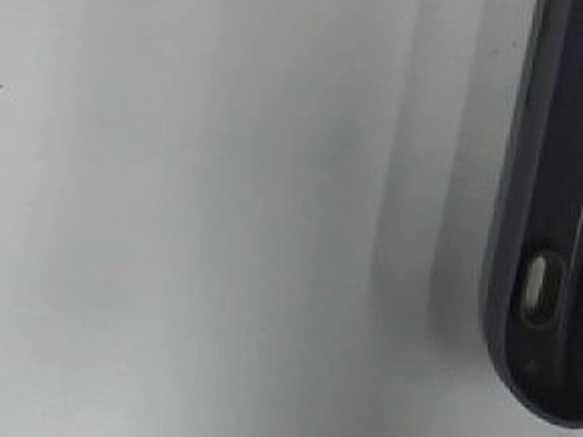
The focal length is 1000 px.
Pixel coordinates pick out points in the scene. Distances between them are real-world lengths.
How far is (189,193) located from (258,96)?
3.5 cm

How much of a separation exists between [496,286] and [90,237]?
12.1cm

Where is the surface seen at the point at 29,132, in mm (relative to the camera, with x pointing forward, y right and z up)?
(287, -75, 25)

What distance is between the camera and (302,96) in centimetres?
29.6

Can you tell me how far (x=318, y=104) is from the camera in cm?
29.7

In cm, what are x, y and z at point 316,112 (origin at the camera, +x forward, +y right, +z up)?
(29.7, 0.8, 3.2)

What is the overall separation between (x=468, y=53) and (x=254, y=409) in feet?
0.411

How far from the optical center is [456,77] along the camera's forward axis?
30.2 centimetres

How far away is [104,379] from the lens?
11.57 inches

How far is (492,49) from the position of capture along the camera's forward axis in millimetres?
303

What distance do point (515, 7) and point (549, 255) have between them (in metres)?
0.076

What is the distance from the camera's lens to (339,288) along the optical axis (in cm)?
30.1

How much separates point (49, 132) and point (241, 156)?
2.20 inches

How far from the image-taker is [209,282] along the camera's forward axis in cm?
29.6

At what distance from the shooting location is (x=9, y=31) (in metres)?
0.284

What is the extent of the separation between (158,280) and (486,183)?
104mm

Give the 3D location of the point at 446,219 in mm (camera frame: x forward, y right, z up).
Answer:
(305, 47, 0)

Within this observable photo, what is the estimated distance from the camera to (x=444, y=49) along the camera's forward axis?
301 mm
